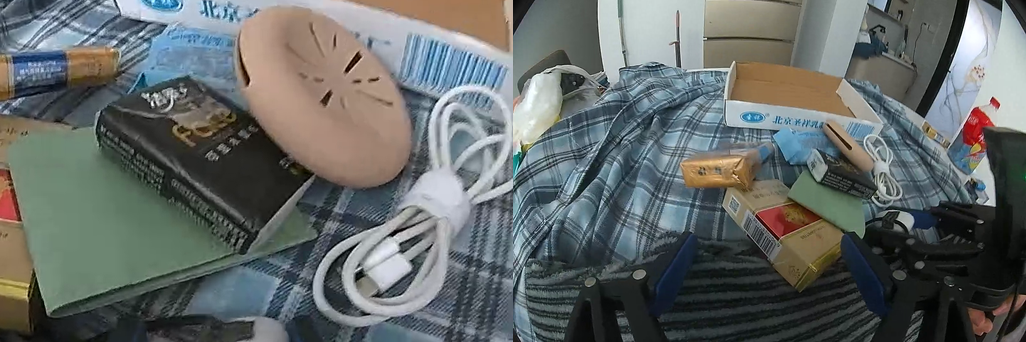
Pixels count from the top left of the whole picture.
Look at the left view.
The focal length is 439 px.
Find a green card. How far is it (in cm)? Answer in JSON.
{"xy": [127, 230], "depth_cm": 13.4}
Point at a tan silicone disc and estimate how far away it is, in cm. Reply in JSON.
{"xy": [326, 95], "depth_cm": 14.7}
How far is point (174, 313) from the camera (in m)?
0.141
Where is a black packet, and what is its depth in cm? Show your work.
Location: (198, 159)
Edges: (128, 96), (285, 218)
Span in pixels = sqrt((285 - 128)**2 + (218 - 96)**2) = 199 px
Physical span ~ 6.4 cm
Distance from the camera = focal length * physical span / span in pixels = 439 * 6.4 / 199 = 14.1 cm
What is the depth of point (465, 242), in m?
0.145
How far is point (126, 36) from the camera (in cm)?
24.4
